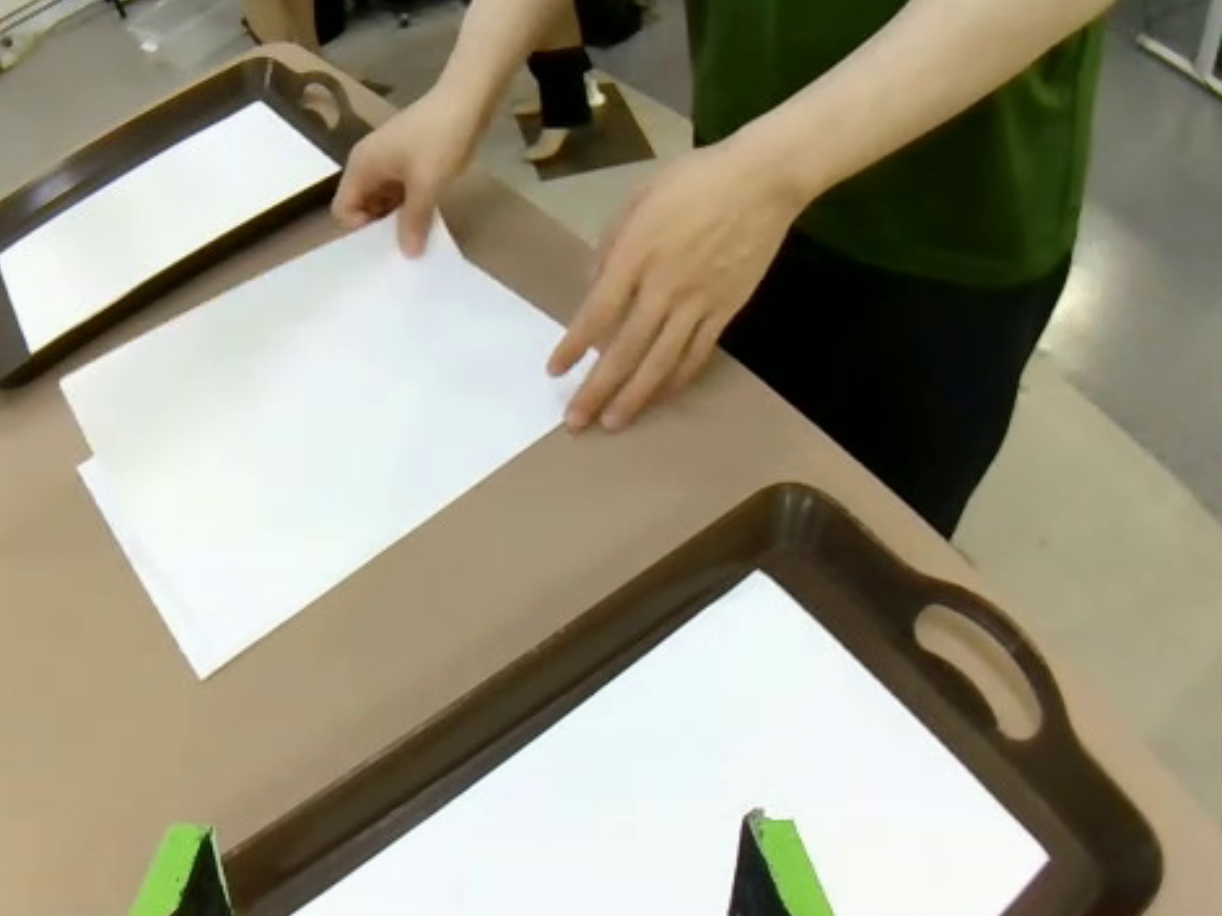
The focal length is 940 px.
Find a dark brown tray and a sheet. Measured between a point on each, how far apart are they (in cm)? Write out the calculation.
Dark brown tray: pixel (790, 530), depth ≈ 47.0 cm
Sheet: pixel (294, 424), depth ≈ 59.5 cm
Offset in the image plane ≈ 29.0 cm
Depth offset = 59.5 − 47.0 = 12.5 cm
Total distance = √(offset in the image plane² + depth offset²) = √(29.0² + 12.5²) = 31.6 cm
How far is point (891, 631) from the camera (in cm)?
43.6
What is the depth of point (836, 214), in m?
0.61
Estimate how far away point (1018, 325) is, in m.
0.64
